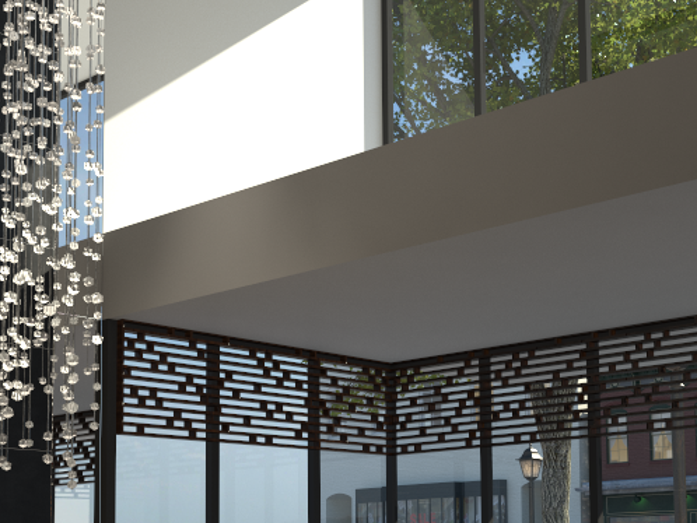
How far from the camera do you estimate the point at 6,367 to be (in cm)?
515

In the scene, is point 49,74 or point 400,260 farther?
point 49,74

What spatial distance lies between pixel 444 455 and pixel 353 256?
2846mm

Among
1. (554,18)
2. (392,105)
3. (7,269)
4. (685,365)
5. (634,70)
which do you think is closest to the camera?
(634,70)

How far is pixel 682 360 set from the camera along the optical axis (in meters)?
6.94

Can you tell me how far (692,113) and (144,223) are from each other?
3411 millimetres

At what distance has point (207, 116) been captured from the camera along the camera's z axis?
792 centimetres

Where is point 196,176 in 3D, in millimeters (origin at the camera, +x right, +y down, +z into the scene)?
(-918, -499, 7766)

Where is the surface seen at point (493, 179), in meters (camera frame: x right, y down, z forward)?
(0.61, -0.34, 5.16)

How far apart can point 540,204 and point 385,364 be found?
375cm

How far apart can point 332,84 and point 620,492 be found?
3.55m

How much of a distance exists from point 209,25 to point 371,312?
234 cm

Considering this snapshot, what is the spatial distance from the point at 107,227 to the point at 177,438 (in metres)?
1.27

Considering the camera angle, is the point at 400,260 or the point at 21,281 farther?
the point at 400,260

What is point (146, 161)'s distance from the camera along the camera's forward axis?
752 centimetres

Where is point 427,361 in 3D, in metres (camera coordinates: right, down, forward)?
(0.54, 0.69, 8.35)

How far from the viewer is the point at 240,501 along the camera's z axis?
7.51 meters

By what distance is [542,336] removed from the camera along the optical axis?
752cm

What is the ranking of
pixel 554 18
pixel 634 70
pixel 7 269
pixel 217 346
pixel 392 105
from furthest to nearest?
pixel 392 105 > pixel 554 18 > pixel 217 346 > pixel 7 269 > pixel 634 70

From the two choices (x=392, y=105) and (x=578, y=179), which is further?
(x=392, y=105)

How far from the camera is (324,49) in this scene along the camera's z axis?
8.77m

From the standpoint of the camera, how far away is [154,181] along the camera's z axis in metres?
7.53

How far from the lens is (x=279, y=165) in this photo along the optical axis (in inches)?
326
